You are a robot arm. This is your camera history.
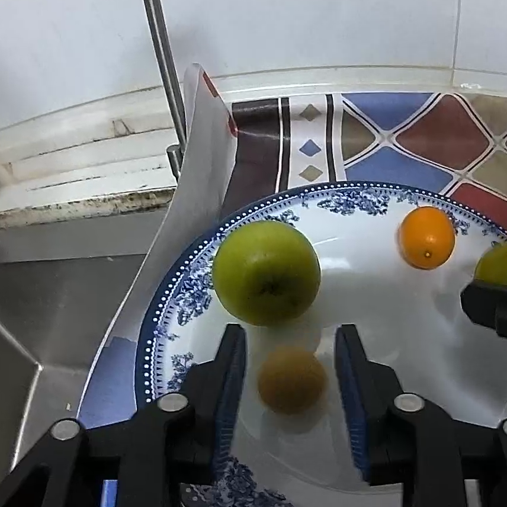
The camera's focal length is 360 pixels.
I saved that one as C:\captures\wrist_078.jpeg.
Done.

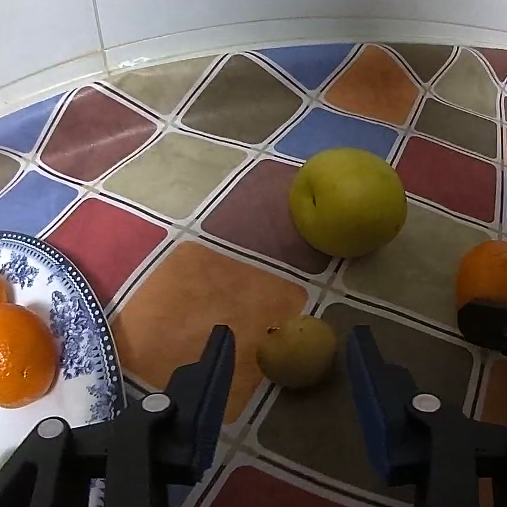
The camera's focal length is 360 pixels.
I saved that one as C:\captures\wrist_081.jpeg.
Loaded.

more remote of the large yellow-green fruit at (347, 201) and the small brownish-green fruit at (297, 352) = large yellow-green fruit
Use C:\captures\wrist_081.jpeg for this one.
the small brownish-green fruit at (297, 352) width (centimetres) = 2.6
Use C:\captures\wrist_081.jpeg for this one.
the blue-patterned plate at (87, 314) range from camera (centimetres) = 13.0
